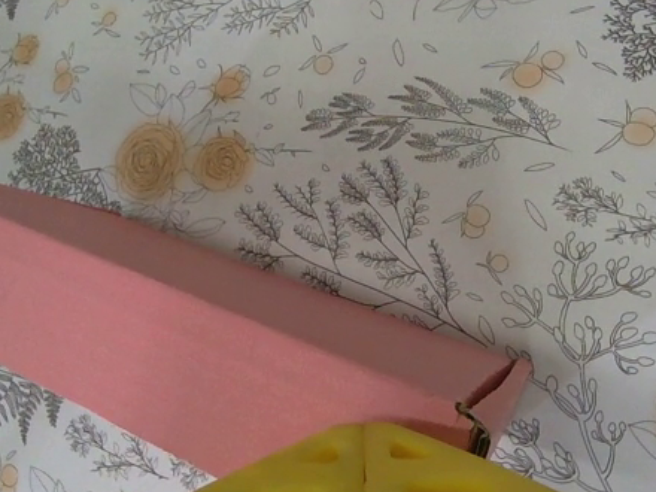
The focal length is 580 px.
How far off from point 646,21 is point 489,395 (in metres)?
0.176

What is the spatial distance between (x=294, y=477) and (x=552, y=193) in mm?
176

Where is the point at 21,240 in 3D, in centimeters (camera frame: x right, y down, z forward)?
(-6.7, -0.1, 13.1)

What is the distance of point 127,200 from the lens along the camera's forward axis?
0.288 metres

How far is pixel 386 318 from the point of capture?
21.3 cm

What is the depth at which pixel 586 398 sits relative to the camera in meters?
0.202

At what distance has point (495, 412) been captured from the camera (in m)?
0.115

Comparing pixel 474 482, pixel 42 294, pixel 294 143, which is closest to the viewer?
pixel 474 482

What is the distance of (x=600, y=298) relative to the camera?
0.205 m

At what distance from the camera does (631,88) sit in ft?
0.695

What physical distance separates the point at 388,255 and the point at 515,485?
6.64 inches

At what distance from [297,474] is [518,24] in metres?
0.214

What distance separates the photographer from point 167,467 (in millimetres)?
257

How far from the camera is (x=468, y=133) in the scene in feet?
0.761

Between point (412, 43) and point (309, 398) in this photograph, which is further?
point (412, 43)

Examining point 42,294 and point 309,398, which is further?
point 42,294

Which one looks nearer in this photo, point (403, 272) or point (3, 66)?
point (403, 272)

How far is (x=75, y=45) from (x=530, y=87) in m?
0.241

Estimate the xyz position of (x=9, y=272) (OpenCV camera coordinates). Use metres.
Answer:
(-0.070, 0.006, 0.132)

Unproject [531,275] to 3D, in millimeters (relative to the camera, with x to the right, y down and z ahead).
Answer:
(76, 11, 215)

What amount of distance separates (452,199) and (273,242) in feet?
0.261

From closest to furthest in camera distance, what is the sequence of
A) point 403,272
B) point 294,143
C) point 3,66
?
point 403,272
point 294,143
point 3,66

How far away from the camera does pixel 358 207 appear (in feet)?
0.801
